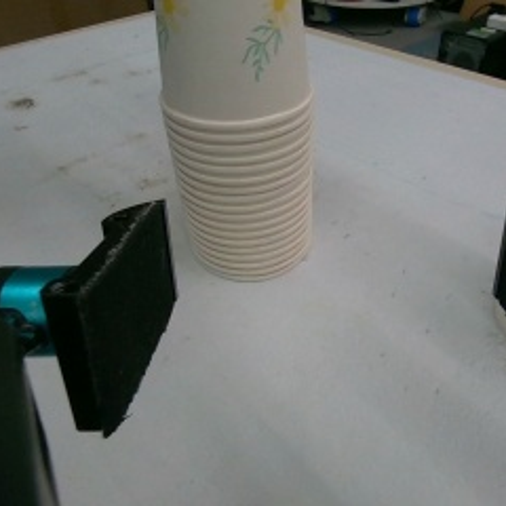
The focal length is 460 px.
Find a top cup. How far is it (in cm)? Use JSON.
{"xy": [232, 43], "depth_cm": 17.3}
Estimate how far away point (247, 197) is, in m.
0.216
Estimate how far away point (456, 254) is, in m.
0.266
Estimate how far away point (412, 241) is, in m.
0.275
